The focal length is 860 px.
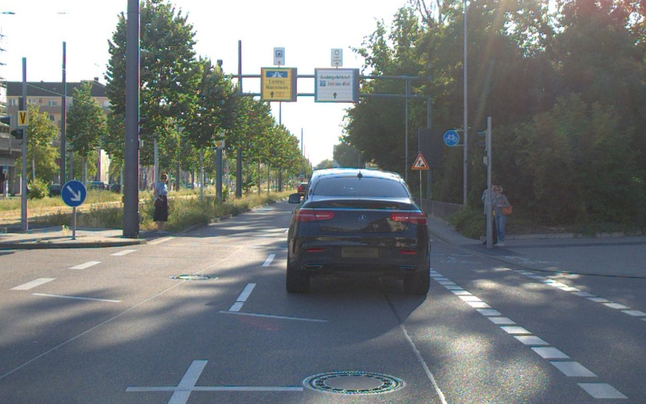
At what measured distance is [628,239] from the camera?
24514 millimetres

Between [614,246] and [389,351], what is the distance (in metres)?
16.0

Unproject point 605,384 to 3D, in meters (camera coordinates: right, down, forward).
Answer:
(2.14, 1.31, 6.45)

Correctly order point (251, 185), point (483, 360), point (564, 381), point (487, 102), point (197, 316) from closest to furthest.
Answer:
point (564, 381)
point (483, 360)
point (197, 316)
point (487, 102)
point (251, 185)

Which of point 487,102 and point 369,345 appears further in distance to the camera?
point 487,102

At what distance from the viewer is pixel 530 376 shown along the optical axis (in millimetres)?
6714

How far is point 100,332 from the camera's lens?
28.3ft

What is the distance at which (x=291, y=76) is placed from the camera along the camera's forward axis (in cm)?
4429

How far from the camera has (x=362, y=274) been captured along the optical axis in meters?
11.2

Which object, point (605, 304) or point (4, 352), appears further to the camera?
point (605, 304)

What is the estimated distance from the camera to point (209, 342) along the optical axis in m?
8.16

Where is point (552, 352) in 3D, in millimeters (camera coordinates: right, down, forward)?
(2075, 1302, 7726)

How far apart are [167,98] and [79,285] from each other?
16.7m

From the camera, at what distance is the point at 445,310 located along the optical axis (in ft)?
34.5

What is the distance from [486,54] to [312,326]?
2818 cm

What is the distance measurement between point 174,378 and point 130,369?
45cm

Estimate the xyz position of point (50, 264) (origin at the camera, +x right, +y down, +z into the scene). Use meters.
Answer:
(-4.81, 1.05, 15.29)

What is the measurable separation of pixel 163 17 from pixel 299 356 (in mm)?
23283

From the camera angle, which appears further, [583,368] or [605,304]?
[605,304]

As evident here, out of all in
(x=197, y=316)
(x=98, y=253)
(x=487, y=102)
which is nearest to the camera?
(x=197, y=316)

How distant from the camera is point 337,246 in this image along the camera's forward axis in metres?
10.8

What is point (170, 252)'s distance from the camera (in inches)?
737

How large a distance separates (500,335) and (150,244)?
13.8 m
